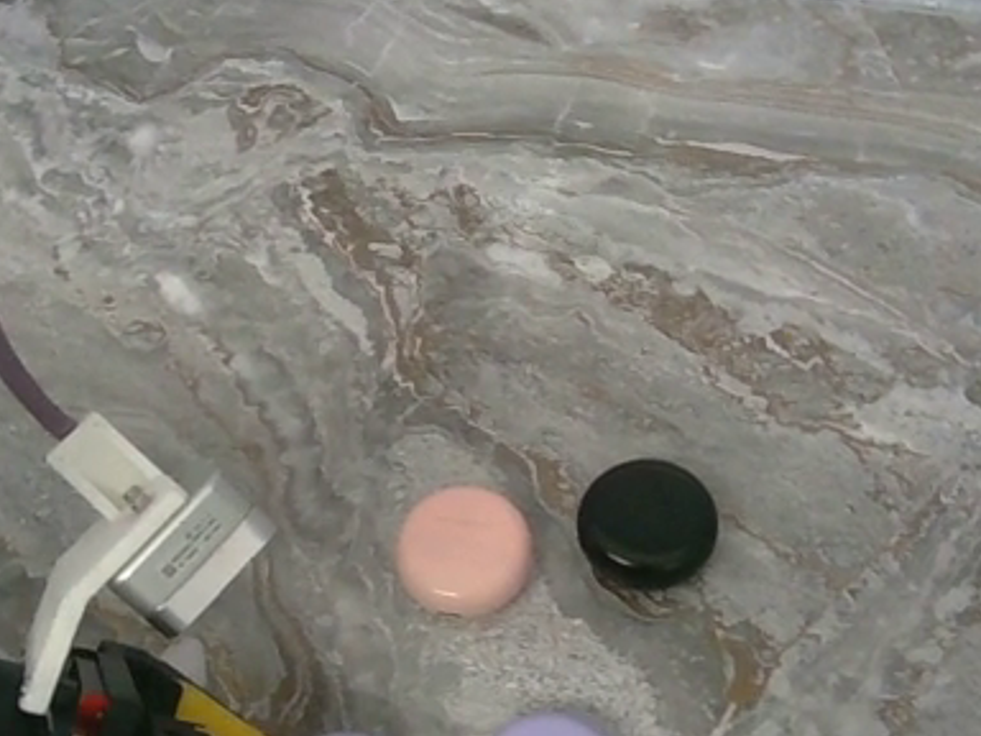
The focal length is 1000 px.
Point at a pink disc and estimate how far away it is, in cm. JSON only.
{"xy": [466, 540], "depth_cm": 35.7}
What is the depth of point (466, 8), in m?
0.526
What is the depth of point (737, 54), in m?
0.481
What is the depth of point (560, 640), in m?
0.353
